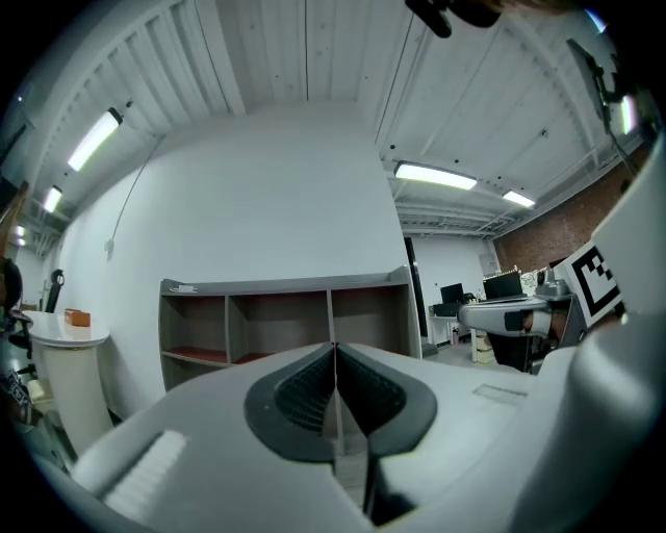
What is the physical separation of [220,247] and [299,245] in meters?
0.35

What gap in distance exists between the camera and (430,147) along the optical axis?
150.3 cm

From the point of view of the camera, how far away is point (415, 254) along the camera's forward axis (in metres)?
3.52

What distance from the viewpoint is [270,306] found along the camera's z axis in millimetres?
529

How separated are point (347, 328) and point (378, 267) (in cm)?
26.1

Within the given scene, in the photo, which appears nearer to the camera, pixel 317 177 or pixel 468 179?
pixel 317 177

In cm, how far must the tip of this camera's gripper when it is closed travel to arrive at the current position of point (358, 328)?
45.9

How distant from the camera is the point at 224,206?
2.079 ft

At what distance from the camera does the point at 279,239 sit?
60.4cm

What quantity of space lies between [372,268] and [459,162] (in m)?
2.49

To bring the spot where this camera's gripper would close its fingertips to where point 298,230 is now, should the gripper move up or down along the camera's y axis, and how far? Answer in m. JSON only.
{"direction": "up", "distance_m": 0.193}

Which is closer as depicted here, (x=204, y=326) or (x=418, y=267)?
(x=204, y=326)

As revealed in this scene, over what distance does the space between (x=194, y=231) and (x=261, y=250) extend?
1.273ft

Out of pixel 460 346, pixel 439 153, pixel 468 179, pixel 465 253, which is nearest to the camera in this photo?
pixel 468 179

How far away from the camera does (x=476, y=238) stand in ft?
12.47

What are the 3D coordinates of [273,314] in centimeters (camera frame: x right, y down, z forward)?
(-21.3, 17.8, 52.3)

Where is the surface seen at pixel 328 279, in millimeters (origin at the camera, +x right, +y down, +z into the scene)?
(-17, 51, 547)

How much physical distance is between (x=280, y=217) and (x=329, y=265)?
0.979 ft

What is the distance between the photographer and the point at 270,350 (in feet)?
1.60

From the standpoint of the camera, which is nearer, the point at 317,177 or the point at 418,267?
the point at 317,177

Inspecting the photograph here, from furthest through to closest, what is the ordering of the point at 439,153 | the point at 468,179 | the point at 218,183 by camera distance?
the point at 439,153 > the point at 468,179 > the point at 218,183

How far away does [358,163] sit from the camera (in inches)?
29.55

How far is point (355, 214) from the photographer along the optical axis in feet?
2.16

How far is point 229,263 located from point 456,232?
15.640 feet

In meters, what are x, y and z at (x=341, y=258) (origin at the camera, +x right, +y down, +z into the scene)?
(0.034, -0.024, 0.599)

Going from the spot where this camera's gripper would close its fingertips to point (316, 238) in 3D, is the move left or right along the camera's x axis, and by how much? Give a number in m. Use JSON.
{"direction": "left", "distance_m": 0.072}

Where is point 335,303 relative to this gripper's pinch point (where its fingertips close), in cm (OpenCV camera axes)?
(0.1, 8.4, 43.6)
